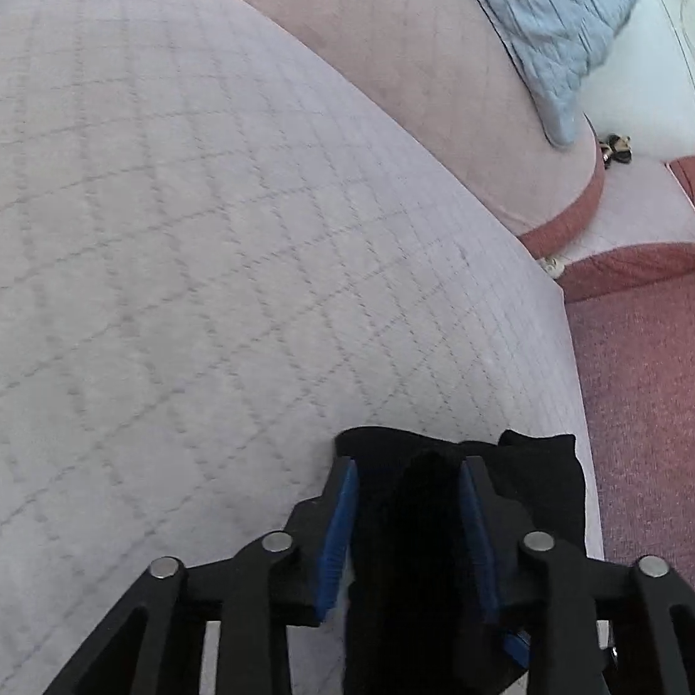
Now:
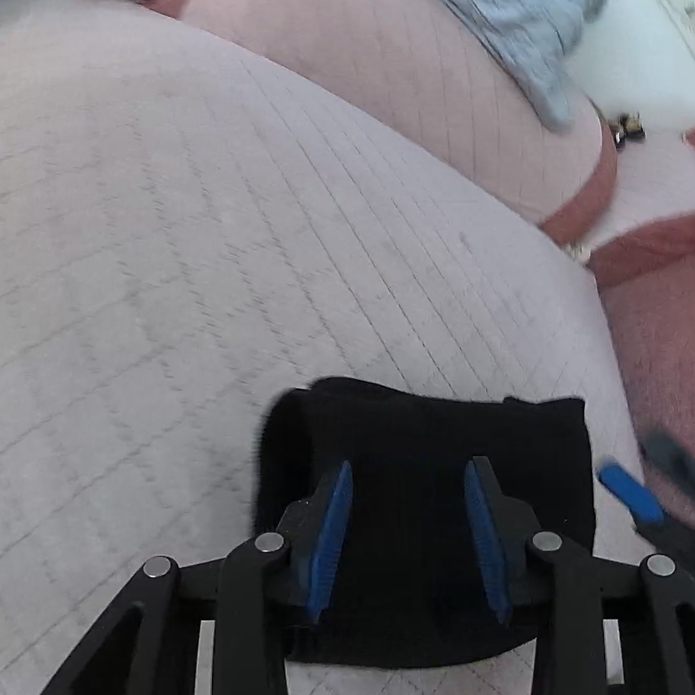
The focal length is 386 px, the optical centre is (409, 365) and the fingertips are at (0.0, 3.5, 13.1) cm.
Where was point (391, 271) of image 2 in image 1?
[403, 289]
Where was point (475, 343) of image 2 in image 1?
[474, 369]
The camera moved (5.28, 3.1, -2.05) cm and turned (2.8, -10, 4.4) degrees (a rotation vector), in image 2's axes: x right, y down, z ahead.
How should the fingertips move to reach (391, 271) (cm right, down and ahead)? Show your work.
Same point in image 1: (403, 289)
Lens distortion: small
With the camera's turn undone = (403, 289) rotated by (-2.8, 10, -4.4) degrees = (465, 306)
Shift in x = 465 − 391 = 74 px
Pixels from centre = 465 − 409 = 56 px
Depth = (focal length × move right − pixels from centre × move ahead) / shift = (386 × 5.28 − 56 × (-2.05)) / 74 = (2038.08 − (-114.8)) / 74 = 2152.88 / 74 = 29.1 cm
Right of the camera ≈ -1.3 cm
Down from the camera ≈ -7.3 cm
Offset = (right, down, depth) − fingertips = (-1.3, -7.3, 29.1) − (0.0, 3.5, 13.1) = (-1.3, -10.8, 16.0) cm
Between the fingers? no
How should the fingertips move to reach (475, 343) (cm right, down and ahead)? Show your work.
Same point in image 1: (474, 369)
Lens distortion: small
With the camera's turn undone = (474, 369) rotated by (-2.8, 10, -4.4) degrees = (547, 381)
Shift in x = 547 − 475 = 72 px
Pixels from centre = 547 − 409 = 138 px
Depth = (focal length × move right − pixels from centre × move ahead) / shift = (386 × 5.28 − 138 × (-2.05)) / 72 = (2038.08 − (-282.9)) / 72 = 2320.98 / 72 = 32.2 cm
Right of the camera = (x − centre x) × depth / focal length = (475 − 409) × 32.2 / 386 = 5.5 cm
Down from the camera = (y − centre y) × depth / focal length = (343 − 365) × 32.2 / 386 = -1.8 cm
Offset = (right, down, depth) − fingertips = (5.5, -1.8, 32.2) − (0.0, 3.5, 13.1) = (5.5, -5.3, 19.1) cm
Between the fingers? no
